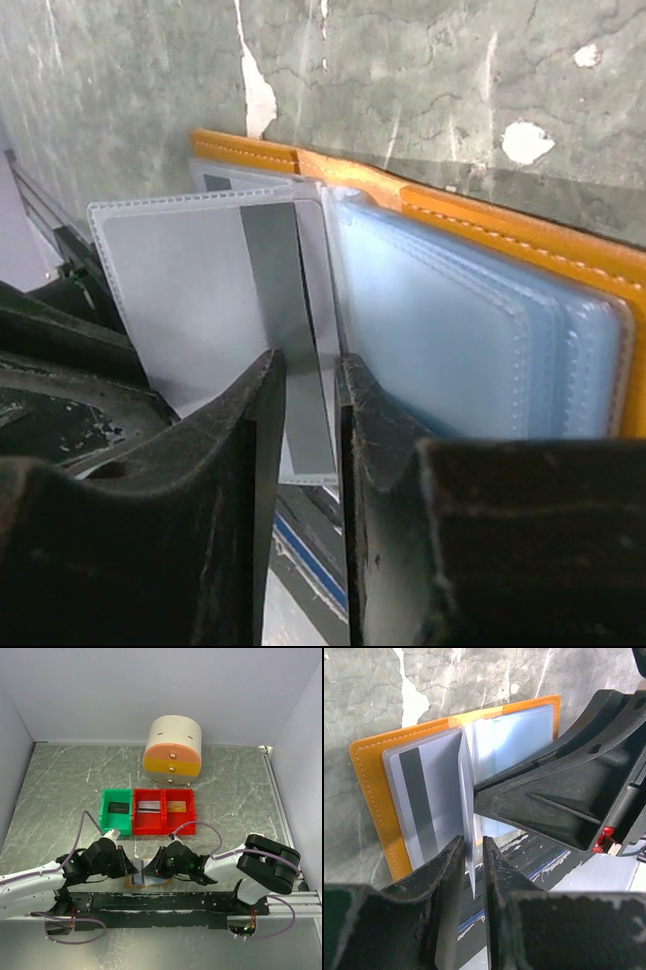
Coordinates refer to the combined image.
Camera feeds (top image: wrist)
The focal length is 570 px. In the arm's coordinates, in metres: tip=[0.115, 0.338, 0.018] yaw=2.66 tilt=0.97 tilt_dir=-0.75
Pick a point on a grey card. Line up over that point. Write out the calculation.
Grey card: pixel (214, 284)
Spot straight below the gripper: (324, 356)
Gap right in the image ≈ -0.025 m
Gap up in the image ≈ 0.016 m
Image right, in the arm's axes = (cos(yaw), sin(yaw)) = (cos(2.66), sin(2.66)) = (-0.886, 0.463)
Image up, in the arm's axes = (-sin(yaw), cos(yaw)) = (-0.463, -0.886)
Move = gap right × image right + gap up × image up = -0.025 × (-0.886, 0.463) + 0.016 × (-0.463, -0.886) = (0.015, -0.026) m
Goal = tip + move = (0.115, 0.338) + (0.015, -0.026) = (0.130, 0.312) m
Distance to move = √(0.015² + (-0.026)²) = 0.030 m
Lined up to begin with (within 0.02 m)? 0.030 ≥ 0.02, so no
